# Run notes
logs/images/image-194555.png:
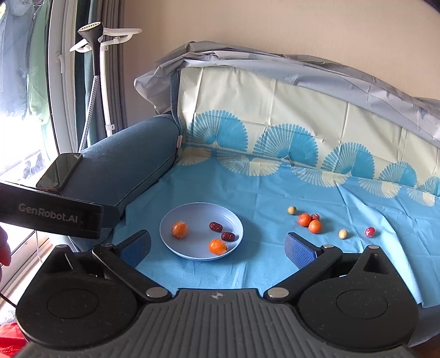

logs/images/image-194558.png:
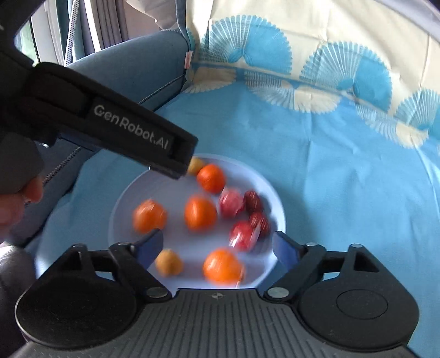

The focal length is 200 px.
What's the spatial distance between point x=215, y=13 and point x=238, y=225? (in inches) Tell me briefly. approx 21.8 inches
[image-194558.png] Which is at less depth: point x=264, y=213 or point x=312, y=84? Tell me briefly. Point x=264, y=213 is nearer.
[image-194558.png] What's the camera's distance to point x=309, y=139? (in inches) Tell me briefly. Depth: 13.8 inches.
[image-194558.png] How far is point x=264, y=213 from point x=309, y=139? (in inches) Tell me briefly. Looks like 7.8 inches.
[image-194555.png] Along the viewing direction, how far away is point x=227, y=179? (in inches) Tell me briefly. Roughly 28.5 inches from the viewpoint.
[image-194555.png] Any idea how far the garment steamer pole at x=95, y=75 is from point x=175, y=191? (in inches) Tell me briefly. Somewhere around 25.9 inches.
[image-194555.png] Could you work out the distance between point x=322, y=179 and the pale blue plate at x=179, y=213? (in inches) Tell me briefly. I'd say 22.3 inches.
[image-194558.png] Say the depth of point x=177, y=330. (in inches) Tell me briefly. 1.6 inches or so.
